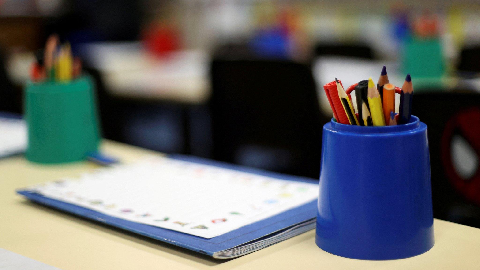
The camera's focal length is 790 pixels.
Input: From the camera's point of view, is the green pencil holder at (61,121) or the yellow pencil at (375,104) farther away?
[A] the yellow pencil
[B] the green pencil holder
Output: [B] the green pencil holder
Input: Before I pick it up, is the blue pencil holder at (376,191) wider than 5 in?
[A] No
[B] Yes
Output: [A] No
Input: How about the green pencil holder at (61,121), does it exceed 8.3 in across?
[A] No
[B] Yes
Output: [A] No
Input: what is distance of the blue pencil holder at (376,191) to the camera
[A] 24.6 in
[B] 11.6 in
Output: [A] 24.6 in
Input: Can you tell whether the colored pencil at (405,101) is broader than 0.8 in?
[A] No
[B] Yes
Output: [A] No
